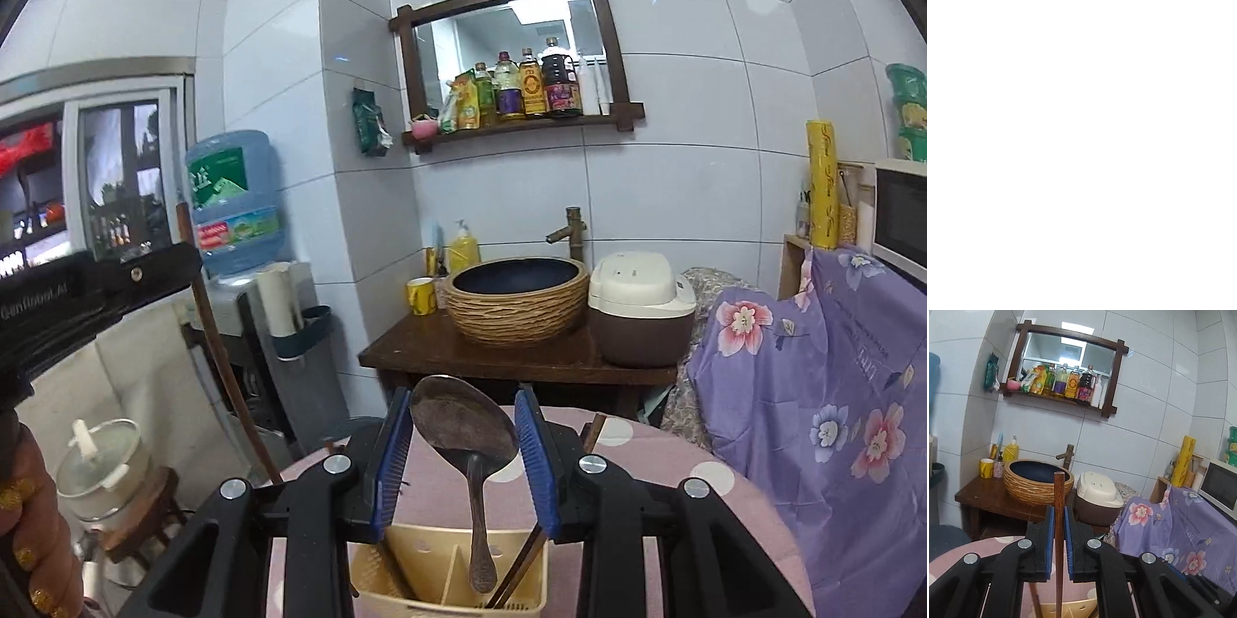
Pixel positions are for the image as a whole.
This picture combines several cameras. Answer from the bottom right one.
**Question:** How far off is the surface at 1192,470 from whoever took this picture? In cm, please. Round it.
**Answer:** 111cm.

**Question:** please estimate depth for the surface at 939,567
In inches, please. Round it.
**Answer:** 12in.

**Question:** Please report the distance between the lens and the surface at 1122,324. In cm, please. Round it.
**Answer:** 100cm.

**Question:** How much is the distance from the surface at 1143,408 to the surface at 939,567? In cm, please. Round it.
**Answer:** 141cm.

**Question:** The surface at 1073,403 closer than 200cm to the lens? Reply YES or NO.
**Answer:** YES.

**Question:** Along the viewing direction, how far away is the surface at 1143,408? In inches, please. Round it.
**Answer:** 47in.

